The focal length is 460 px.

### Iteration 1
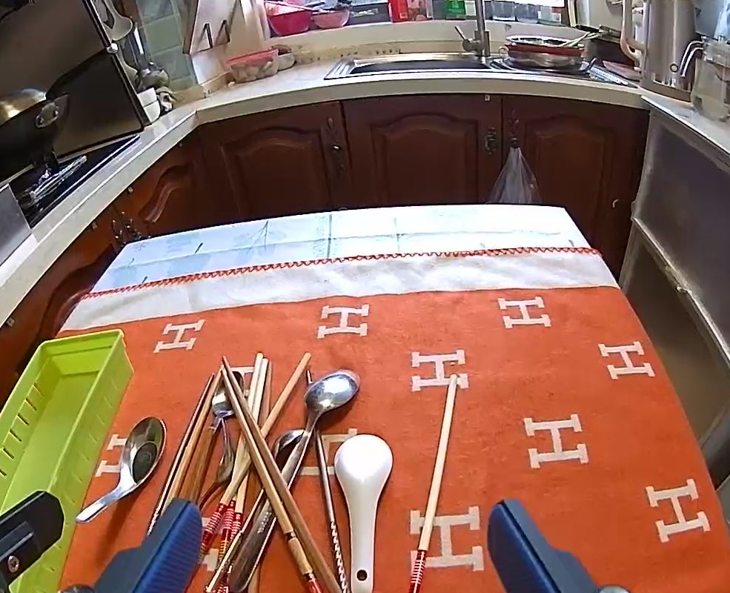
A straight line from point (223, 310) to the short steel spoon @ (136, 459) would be 19.6 cm long.
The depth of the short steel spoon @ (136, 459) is 31.7 cm.
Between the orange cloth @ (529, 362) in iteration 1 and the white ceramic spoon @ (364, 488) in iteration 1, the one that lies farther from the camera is the orange cloth.

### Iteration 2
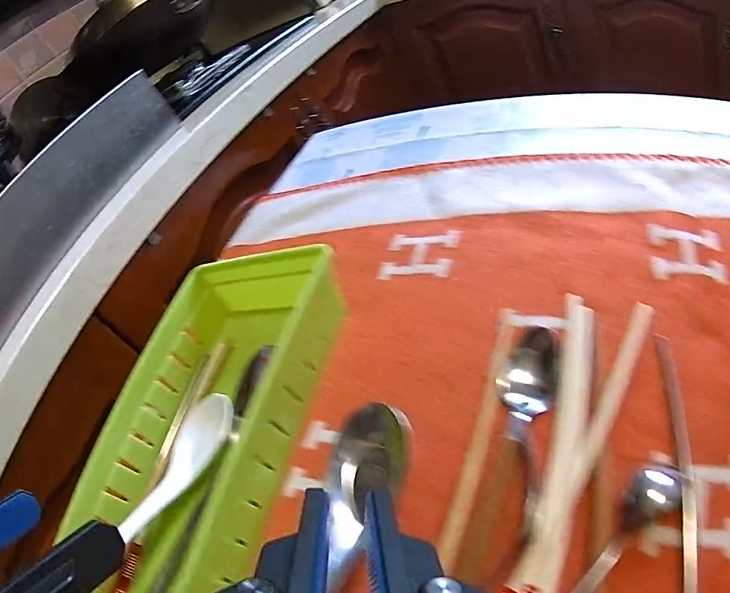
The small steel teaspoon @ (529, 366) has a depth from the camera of 20.5 cm.
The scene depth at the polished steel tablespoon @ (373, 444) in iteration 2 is 20.7 cm.
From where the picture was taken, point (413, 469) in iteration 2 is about 20.0 cm away.
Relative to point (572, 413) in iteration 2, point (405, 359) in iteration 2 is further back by 6.4 cm.
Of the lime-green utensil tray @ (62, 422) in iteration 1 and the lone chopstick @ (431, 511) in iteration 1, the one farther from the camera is the lime-green utensil tray.
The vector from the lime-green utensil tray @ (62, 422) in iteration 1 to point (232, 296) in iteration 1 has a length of 22.9 cm.
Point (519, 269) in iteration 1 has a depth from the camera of 48.0 cm.
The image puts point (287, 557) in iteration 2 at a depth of 8.6 cm.
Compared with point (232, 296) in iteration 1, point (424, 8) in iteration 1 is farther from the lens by 83.1 cm.
